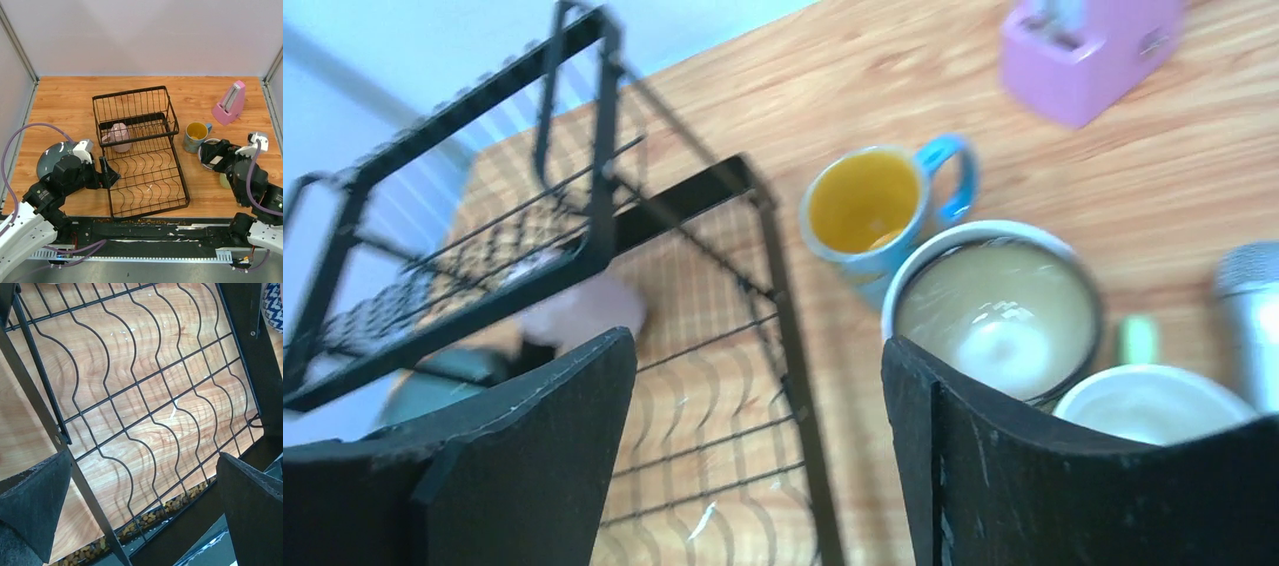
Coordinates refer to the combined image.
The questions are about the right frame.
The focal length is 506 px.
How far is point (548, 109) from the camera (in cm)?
24.4
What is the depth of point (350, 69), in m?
0.766
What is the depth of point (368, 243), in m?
0.378
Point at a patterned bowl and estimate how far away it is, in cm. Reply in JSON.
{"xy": [993, 308], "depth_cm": 31.8}
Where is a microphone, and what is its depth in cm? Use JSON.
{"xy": [1251, 308], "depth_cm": 27.4}
